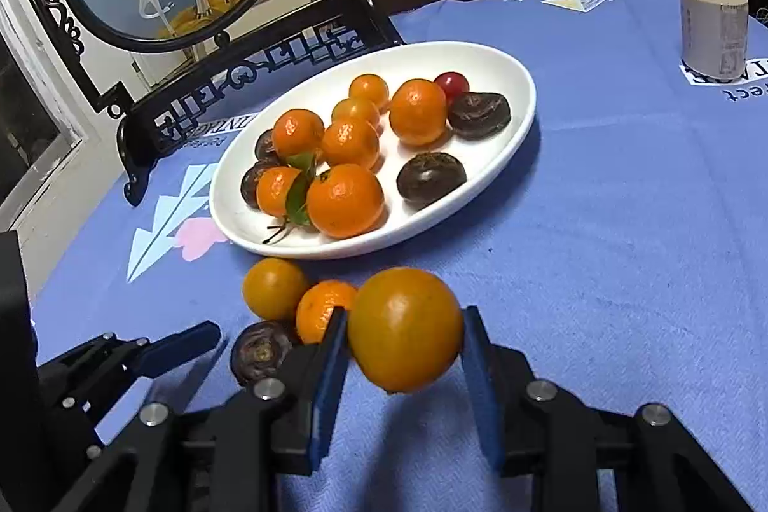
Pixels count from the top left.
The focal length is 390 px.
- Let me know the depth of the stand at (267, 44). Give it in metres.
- 0.415 metres
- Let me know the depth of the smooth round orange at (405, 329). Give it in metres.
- 0.104 metres
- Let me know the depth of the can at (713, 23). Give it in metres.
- 0.204 metres
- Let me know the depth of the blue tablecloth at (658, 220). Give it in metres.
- 0.180 metres
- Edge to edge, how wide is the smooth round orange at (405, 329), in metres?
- 0.034 metres
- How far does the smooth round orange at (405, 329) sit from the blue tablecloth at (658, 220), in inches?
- 6.3 inches
